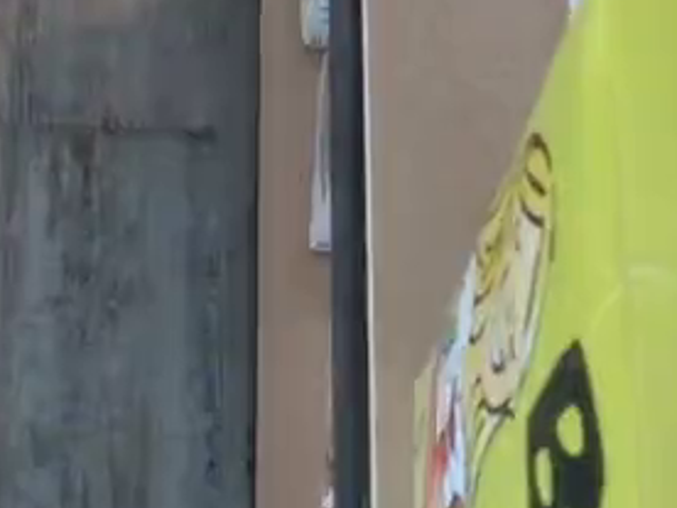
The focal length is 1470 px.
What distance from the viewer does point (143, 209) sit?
3.602 feet

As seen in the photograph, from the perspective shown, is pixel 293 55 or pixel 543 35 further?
pixel 293 55

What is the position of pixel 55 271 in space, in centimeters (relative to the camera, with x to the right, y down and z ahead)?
(-20.0, 1.3, 107.3)

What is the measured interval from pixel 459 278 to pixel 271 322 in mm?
699

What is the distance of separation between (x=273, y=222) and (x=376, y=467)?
743mm

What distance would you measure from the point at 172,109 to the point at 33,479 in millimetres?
298

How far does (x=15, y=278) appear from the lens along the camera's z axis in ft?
3.504

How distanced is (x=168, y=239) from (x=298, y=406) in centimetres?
18.7

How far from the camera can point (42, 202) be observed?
43.00 inches

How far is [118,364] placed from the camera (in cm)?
105.0

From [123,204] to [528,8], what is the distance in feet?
2.608

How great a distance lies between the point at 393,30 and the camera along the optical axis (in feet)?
1.063

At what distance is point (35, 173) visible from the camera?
110.2 cm

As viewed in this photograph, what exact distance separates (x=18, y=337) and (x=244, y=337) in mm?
155

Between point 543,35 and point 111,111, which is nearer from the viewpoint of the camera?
point 543,35

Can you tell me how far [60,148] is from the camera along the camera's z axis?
3.643 ft

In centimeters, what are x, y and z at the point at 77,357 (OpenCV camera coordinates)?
(-18.2, 7.2, 104.9)

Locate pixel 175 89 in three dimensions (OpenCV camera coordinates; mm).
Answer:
(-123, -124, 1140)

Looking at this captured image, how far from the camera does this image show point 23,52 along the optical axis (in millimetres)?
1139

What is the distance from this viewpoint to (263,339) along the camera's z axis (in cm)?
99.3
